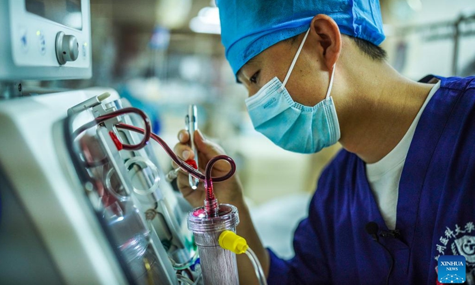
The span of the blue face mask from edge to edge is 5.7 in.
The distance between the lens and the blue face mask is 23.4 in.
